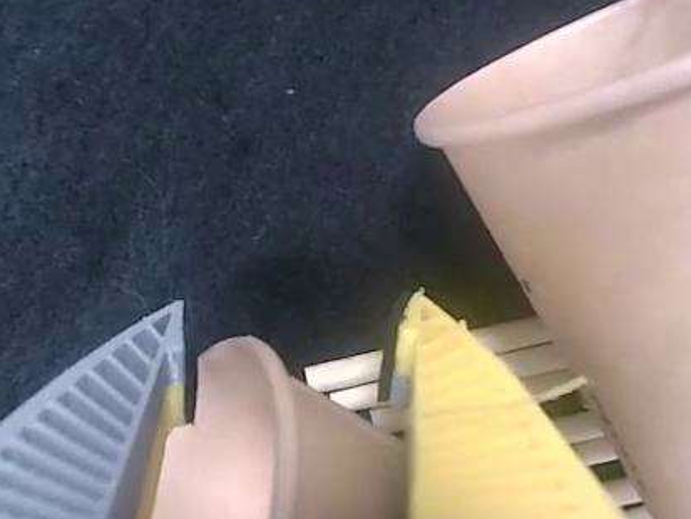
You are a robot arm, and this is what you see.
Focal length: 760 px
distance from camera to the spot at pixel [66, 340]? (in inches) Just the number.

5.6

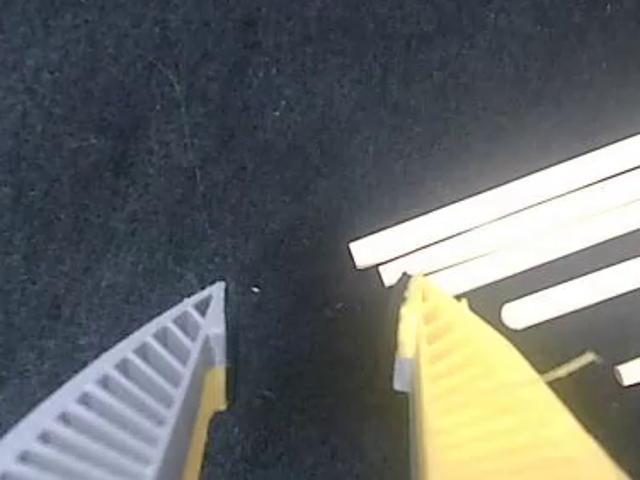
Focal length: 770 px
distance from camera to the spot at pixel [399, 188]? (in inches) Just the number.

5.9

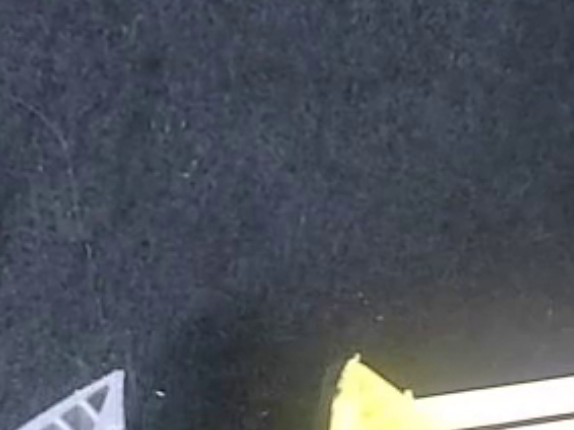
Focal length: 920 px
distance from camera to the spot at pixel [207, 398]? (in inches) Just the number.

5.6

